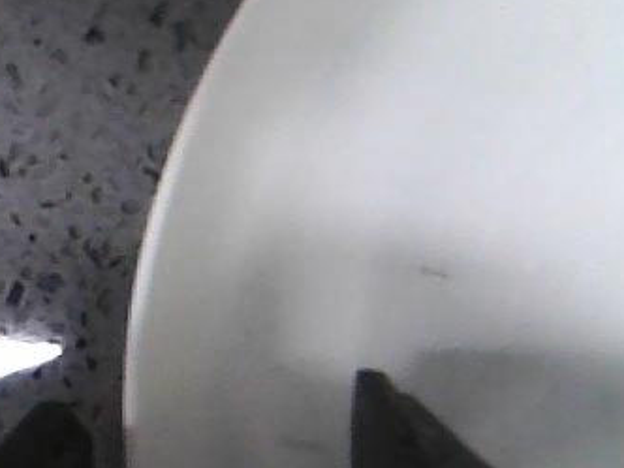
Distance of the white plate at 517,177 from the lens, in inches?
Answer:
about 5.0 inches
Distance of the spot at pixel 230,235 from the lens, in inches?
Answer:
about 4.7 inches
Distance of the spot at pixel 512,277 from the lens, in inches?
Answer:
about 5.1 inches
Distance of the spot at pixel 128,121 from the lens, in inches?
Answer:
about 5.0 inches
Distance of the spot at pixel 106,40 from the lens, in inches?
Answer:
about 5.0 inches
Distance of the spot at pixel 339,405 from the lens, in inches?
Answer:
about 5.1 inches
